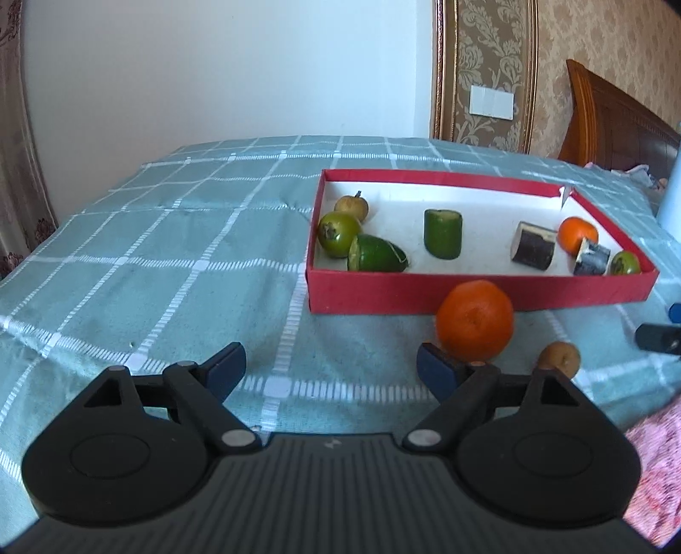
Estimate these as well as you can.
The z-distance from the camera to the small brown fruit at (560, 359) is 13.1 cm.
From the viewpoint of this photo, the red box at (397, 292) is 17.7 cm away.
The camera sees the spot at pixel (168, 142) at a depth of 75.8 cm.
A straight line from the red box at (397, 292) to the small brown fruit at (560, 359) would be 10.1 cm long.
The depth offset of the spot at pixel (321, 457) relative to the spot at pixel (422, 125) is -76.7 cm.
